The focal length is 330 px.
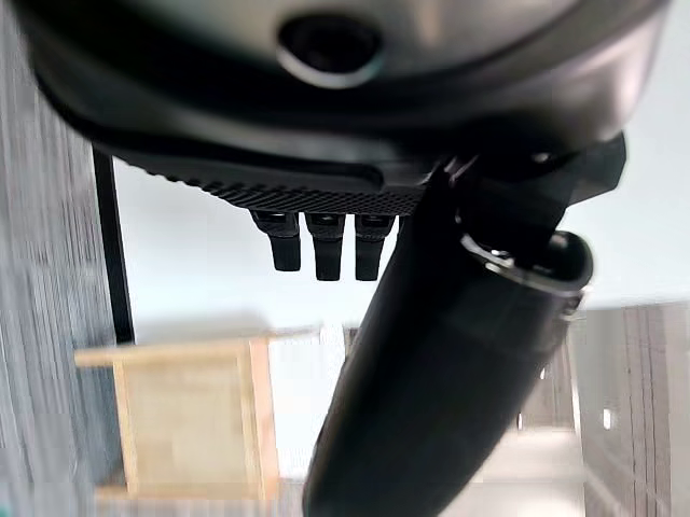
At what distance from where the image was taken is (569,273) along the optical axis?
0.199 feet

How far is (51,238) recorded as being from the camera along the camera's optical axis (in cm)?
74.1

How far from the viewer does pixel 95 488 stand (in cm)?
75.2

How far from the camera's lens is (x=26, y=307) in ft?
2.21

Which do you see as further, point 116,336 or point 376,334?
point 116,336

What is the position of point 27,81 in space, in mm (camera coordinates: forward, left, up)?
(723, 755, 431)

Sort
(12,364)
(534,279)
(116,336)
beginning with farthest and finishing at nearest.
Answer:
(116,336)
(12,364)
(534,279)

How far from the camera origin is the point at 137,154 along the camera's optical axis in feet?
0.21

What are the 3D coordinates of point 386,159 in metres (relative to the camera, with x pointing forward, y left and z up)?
(0.062, -0.005, 0.021)

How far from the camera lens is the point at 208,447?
77.2cm

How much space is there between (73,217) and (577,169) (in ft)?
3.46

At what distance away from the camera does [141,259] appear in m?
0.90

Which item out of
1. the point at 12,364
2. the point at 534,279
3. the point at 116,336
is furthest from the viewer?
the point at 116,336

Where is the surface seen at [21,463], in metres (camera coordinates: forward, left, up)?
(0.617, 0.659, -0.374)

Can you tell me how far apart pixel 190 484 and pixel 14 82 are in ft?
3.25

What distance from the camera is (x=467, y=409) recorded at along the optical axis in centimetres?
6.7

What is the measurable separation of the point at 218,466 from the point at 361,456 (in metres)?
0.88

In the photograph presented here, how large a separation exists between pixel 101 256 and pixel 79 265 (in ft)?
0.23

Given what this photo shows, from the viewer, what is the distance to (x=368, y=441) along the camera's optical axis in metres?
0.07

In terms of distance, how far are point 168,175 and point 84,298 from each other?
0.97 metres

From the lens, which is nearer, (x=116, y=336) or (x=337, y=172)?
(x=337, y=172)

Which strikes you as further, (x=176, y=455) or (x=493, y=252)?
(x=176, y=455)

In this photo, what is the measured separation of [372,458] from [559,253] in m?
0.06
